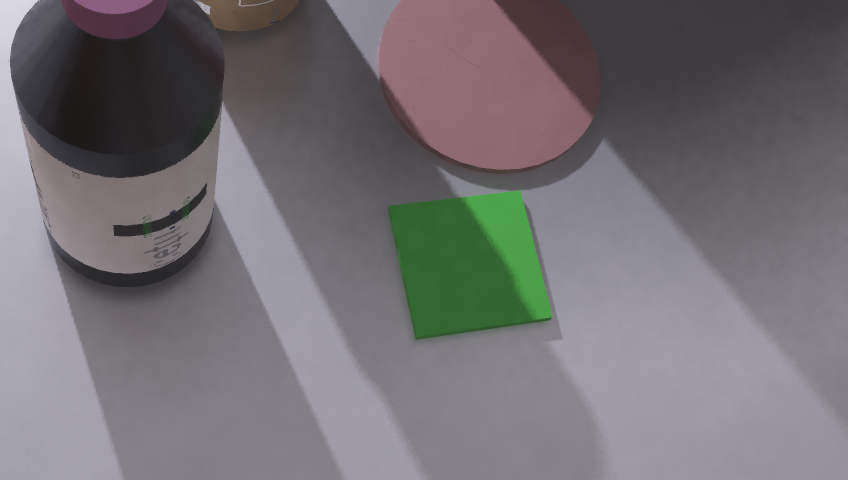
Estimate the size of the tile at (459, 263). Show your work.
Actual size ≈ 5.7 cm
Opposite edges: (402, 272), (536, 253)
Size in pixels = √((536 − 402)² + (272 − 253)²) = 135 px
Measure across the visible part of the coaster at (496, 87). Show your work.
Actual size ≈ 9.8 cm
Opposite edges: (381, 87), (600, 87)
Size in pixels = 600 − 381 = 219 px
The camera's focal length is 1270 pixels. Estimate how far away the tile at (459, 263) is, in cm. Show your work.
Depth = focal length × actual size / size in pixels = 1270 × 5.7 / 135 = 53.6 cm
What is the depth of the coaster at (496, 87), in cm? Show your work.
Depth = focal length × actual size / size in pixels = 1270 × 9.8 / 219 = 56.8 cm
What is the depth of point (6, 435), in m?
0.458
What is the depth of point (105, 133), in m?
0.378
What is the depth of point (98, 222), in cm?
43.1
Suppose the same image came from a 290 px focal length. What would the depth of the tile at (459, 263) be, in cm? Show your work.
Depth = focal length × actual size / size in pixels = 290 × 5.7 / 135 = 12.2 cm
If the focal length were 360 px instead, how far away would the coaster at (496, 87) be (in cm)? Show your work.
Depth = focal length × actual size / size in pixels = 360 × 9.8 / 219 = 16.1 cm
